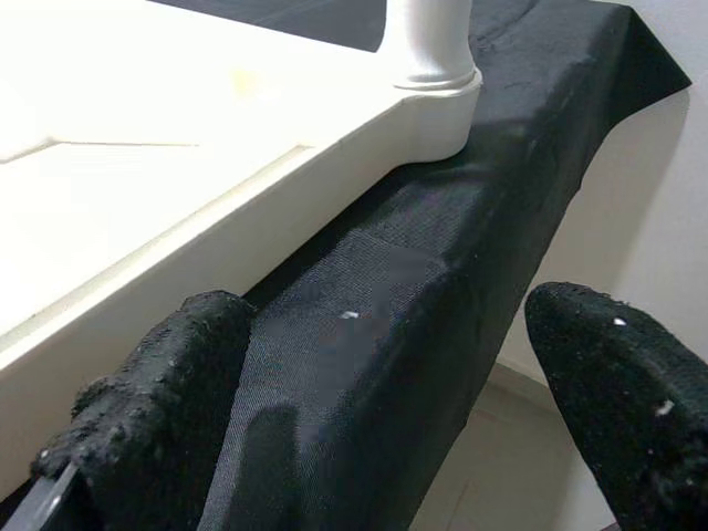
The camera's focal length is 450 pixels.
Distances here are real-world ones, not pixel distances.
| distance from the spot at pixel (399, 357) to the spot at pixel (539, 197) | 5.9 inches |
| the spot at pixel (539, 197) camera distance | 9.6 inches |
| farthest of the spot at pixel (384, 160) and the spot at pixel (370, 318) | The spot at pixel (384, 160) |
| nearest pick (the spot at pixel (462, 129), the spot at pixel (399, 357)) | The spot at pixel (399, 357) |
